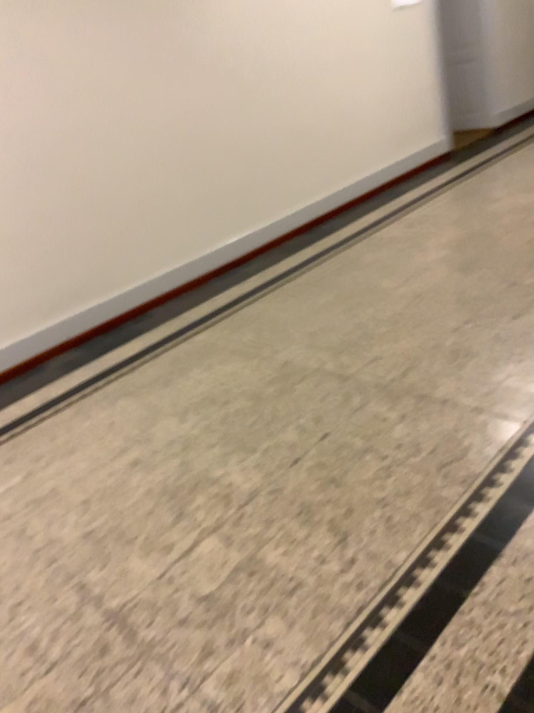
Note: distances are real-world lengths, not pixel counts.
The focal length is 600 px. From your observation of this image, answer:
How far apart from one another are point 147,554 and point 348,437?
33.8 inches

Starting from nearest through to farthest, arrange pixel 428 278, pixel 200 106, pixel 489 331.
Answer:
pixel 489 331
pixel 428 278
pixel 200 106

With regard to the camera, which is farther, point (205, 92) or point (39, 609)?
point (205, 92)

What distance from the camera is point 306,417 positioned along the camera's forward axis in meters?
2.50

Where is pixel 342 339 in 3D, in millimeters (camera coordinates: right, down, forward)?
(394, -46, 3074)

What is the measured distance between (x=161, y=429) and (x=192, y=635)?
1.17 meters

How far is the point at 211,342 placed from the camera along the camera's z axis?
3447 millimetres

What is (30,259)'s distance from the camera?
12.0 ft

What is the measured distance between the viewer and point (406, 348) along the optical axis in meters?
2.84

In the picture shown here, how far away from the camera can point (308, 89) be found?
4.88 m

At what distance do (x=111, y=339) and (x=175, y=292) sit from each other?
0.75 metres

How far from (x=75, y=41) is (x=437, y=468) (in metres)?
3.26

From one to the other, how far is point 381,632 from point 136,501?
1.09 m

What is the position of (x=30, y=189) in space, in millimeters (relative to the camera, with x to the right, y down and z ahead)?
(-1411, -955, 3580)

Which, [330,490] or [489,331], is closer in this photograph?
[330,490]

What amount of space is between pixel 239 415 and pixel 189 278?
6.74ft

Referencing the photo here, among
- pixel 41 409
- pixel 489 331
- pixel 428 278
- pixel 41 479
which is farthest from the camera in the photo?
pixel 428 278

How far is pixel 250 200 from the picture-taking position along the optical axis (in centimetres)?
480

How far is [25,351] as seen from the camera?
373cm

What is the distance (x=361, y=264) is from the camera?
4047 mm

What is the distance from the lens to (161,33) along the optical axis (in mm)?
3984

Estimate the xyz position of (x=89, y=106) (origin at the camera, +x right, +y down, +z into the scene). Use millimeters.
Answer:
(-1112, -1528, 3756)

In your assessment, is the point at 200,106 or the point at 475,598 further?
the point at 200,106
